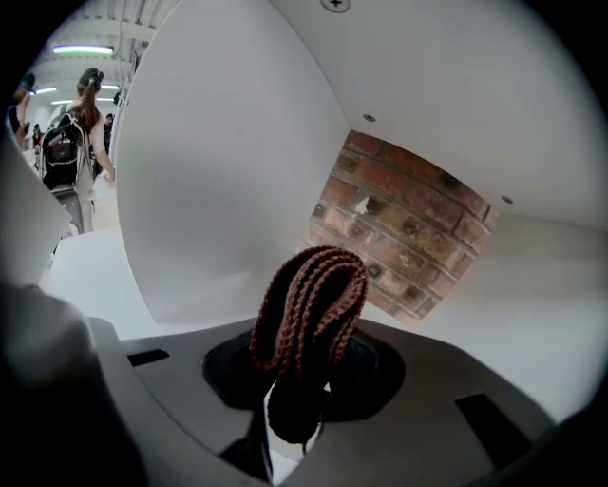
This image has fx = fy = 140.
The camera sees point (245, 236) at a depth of 12.5 centimetres.
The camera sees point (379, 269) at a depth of 28.6 centimetres.
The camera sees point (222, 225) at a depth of 9.8 centimetres.
